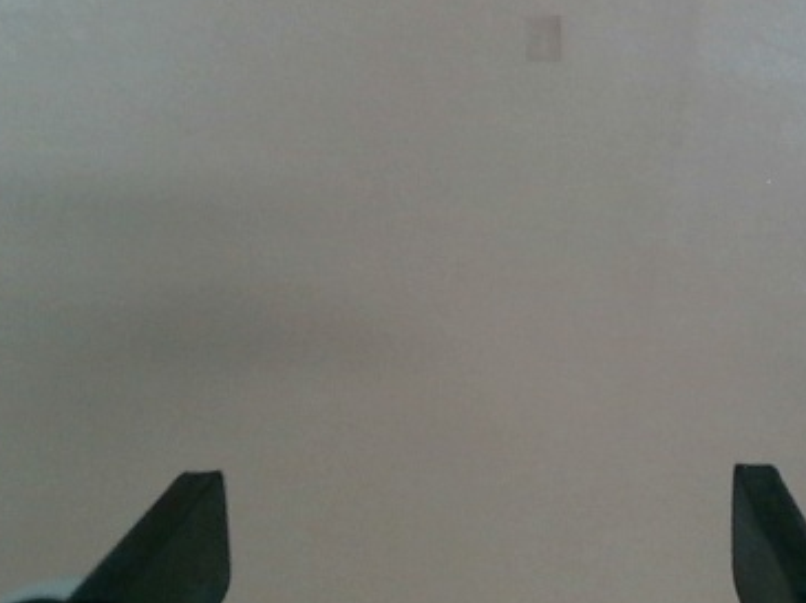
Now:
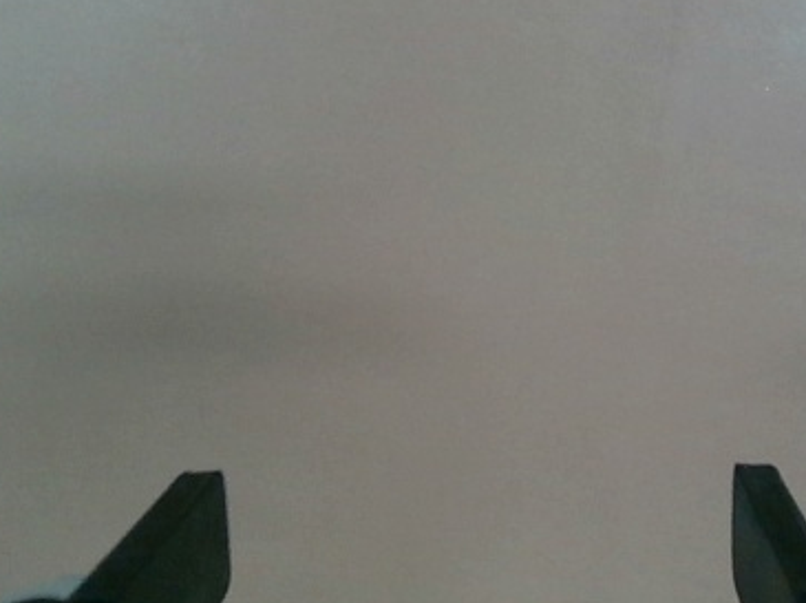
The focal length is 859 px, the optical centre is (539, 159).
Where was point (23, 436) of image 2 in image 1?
[22, 524]
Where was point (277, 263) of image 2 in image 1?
[280, 352]
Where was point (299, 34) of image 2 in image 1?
[306, 125]
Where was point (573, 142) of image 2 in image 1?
[576, 233]
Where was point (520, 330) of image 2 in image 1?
[522, 419]
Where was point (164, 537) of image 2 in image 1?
on the gripper
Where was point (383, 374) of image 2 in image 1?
[385, 463]
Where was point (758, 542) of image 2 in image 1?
on the gripper
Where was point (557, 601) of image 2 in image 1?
out of view
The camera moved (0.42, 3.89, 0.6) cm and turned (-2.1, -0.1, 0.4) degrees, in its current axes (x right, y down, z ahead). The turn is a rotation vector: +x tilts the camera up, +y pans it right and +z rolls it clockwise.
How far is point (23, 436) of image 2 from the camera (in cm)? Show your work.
Match in image 1: (22, 524)
Lens distortion: small
Without the rotation = (22, 524) rotated by (2.1, 0.1, -0.4) degrees = (34, 491)
Parallax in y = 491 - 436 = 55 px
Pixels from centre = 491 - 159 = 332 px
Depth = (focal length · move down - pixels from centre · move ahead) / parallax = (859 · 3.89 - 332 · 0.6) / 55 = (3341.51 - 199.2) / 55 = 3142.31 / 55 = 57.1 cm
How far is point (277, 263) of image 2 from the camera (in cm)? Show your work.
Match in image 1: (280, 352)
Lens distortion: small
Without the rotation = (280, 352) rotated by (2.1, 0.1, -0.4) degrees = (285, 321)
Parallax in y = 321 - 263 = 58 px
Pixels from centre = 321 - 159 = 162 px
Depth = (focal length · move down - pixels from centre · move ahead) / parallax = (859 · 3.89 - 162 · 0.6) / 58 = (3341.51 - 97.2) / 58 = 3244.31 / 58 = 55.9 cm
